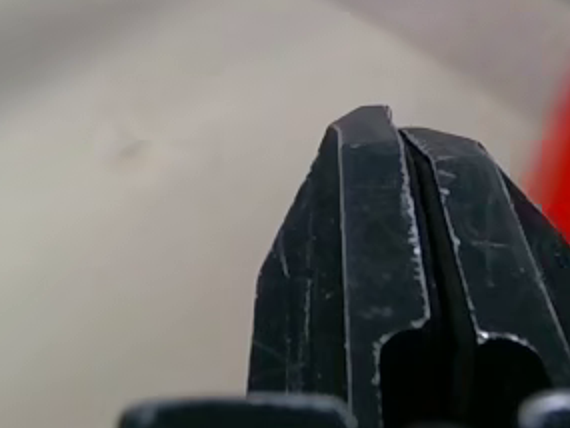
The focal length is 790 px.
Could you estimate how far point (471, 315) is from the camera? Measure in cm. Number only.
6.5
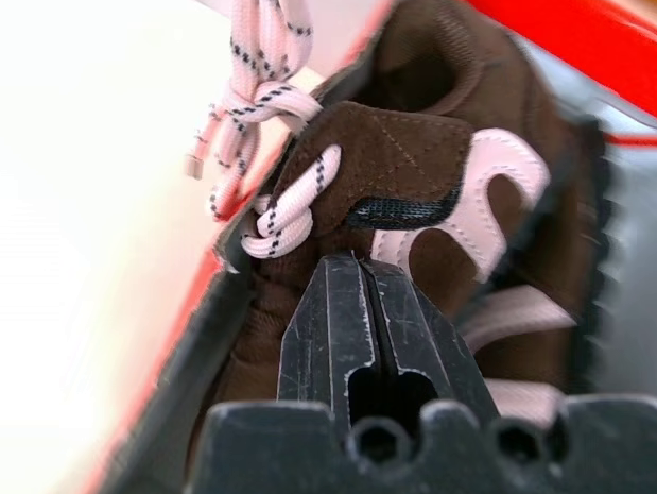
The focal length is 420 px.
Could you estimate how far the shoes @ (415, 165) is from the camera? Measure in cm. Number only.
9.8
